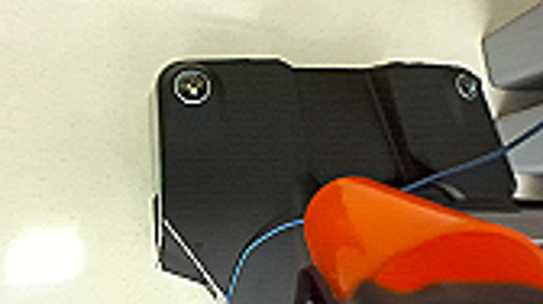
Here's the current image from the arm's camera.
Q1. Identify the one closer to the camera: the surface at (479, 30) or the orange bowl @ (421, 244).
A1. the orange bowl @ (421, 244)

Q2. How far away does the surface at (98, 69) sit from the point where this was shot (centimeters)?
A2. 70.3 centimeters

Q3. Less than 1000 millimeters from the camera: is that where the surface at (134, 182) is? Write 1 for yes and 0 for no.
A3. 1

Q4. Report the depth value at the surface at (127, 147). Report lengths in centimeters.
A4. 68.5 centimeters

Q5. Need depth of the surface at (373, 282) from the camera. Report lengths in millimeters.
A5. 99 millimeters

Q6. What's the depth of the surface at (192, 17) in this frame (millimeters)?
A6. 787 millimeters

